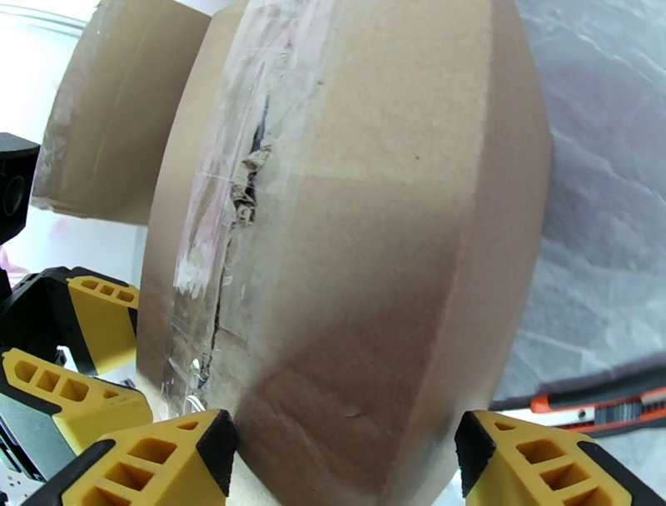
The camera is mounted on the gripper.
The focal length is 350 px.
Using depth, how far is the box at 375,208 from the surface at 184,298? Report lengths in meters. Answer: 0.074 meters
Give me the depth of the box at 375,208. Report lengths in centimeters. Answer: 6.6 centimeters
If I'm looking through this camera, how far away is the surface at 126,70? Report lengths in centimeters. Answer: 23.2 centimeters
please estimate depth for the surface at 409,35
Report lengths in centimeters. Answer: 6.2 centimeters
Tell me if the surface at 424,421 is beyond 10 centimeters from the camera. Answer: no
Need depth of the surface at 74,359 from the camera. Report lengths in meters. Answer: 0.147 meters
